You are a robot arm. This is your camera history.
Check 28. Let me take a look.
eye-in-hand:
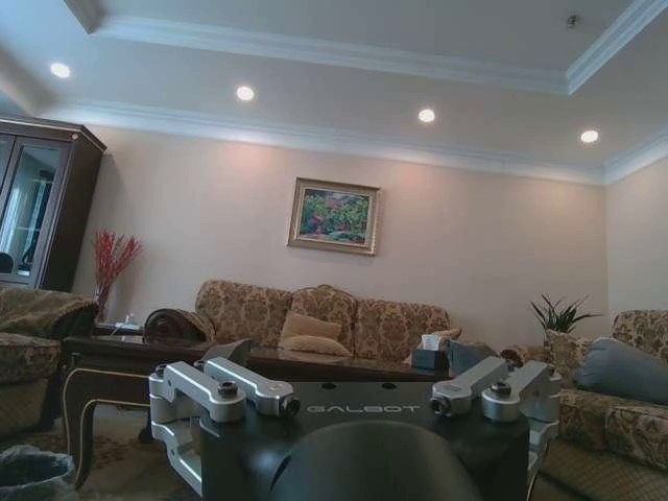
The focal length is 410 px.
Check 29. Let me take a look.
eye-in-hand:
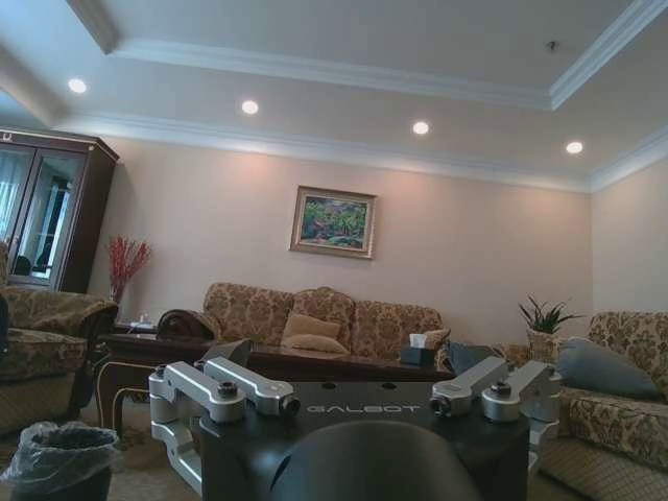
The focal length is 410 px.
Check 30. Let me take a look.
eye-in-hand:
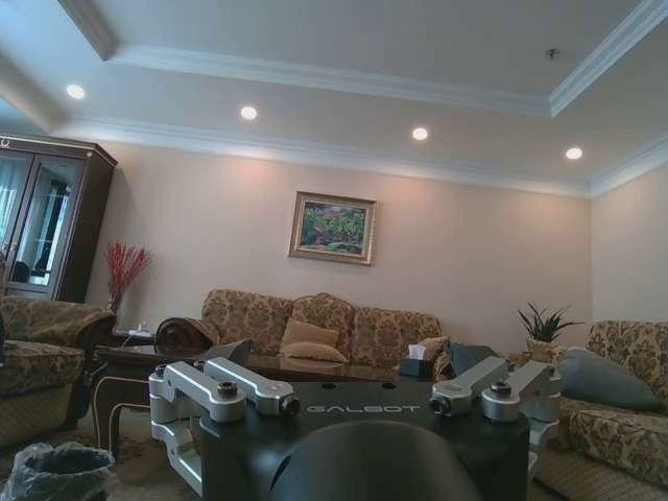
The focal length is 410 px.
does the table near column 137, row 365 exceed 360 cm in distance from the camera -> no
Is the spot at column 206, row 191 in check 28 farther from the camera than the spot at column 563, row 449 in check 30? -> yes
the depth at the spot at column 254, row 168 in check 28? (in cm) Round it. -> 374 cm
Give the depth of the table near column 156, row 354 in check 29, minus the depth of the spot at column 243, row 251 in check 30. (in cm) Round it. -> -223 cm
